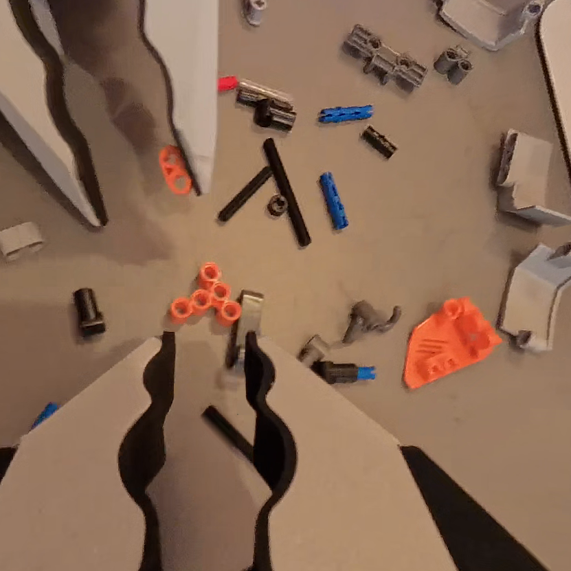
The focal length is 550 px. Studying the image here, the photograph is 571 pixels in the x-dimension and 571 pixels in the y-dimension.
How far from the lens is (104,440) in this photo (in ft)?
0.29

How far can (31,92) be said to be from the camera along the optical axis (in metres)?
0.17

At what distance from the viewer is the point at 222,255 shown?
0.22 m

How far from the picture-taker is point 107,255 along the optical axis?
0.661ft

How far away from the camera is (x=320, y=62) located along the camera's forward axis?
0.27 meters

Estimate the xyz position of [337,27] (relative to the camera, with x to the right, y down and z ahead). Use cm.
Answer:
(2.0, -11.1, 28.4)

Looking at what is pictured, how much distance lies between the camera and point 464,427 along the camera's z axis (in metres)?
0.23

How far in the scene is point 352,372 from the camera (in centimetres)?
20.9

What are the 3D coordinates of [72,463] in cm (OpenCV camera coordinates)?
(-3.5, 2.9, 8.2)

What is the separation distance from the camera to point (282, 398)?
0.345 ft

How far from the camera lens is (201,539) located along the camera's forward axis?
173mm
